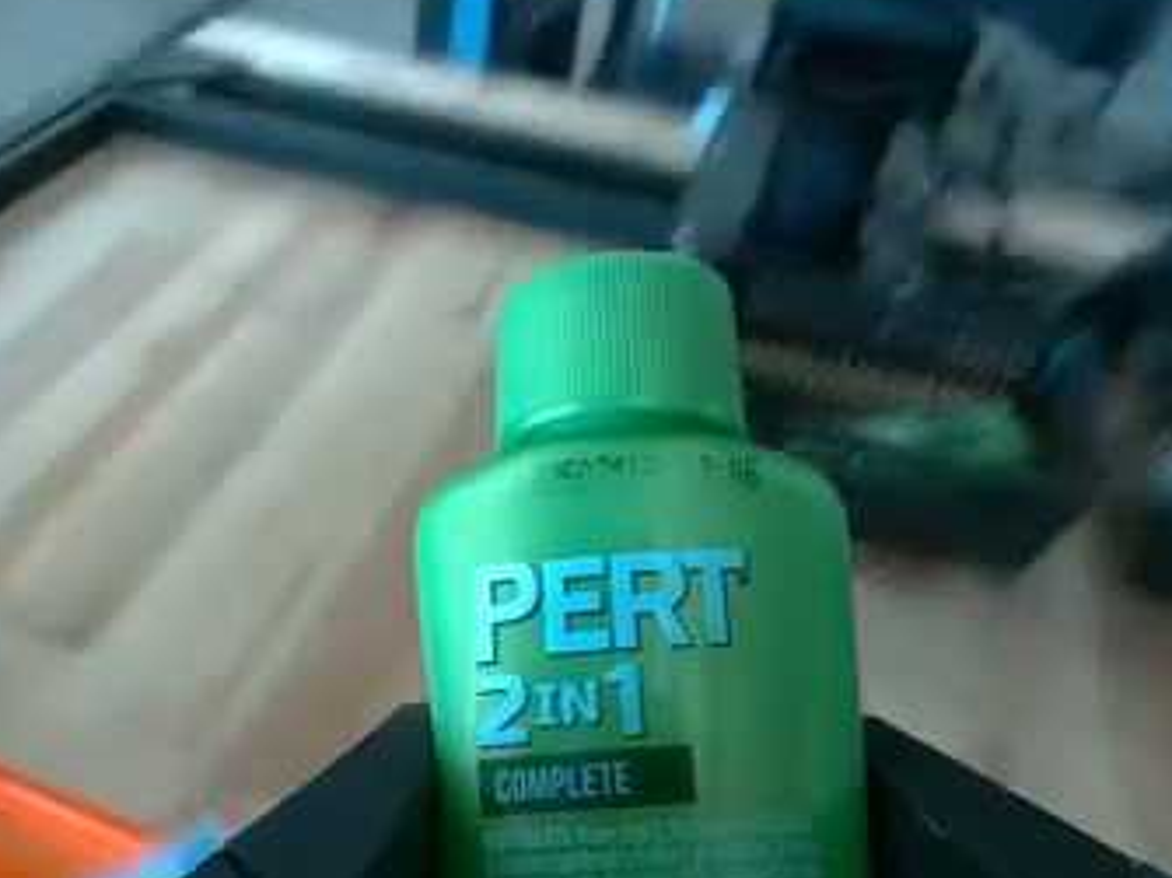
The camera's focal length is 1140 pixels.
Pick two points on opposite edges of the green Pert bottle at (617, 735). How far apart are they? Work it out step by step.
Physical size ~ 3.5 cm
Opposite edges: (435, 743), (858, 726)
Apparent size = sqrt((858 - 435)**2 + (743 - 726)**2) = 423 px
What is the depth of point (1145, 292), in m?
0.501
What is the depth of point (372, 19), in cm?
296.7
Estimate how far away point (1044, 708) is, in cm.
36.9
